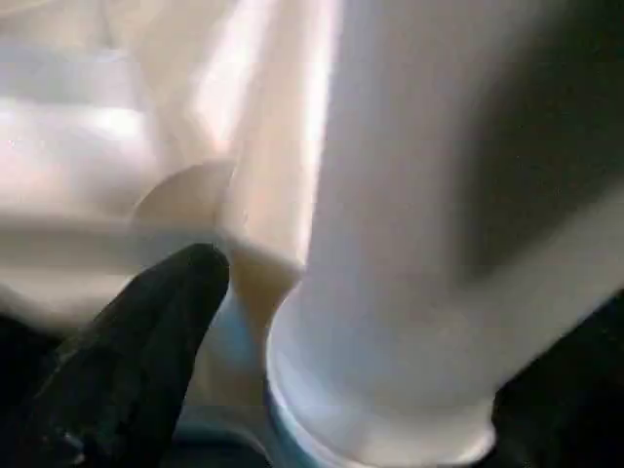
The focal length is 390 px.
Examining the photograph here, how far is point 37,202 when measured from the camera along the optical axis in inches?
6.50

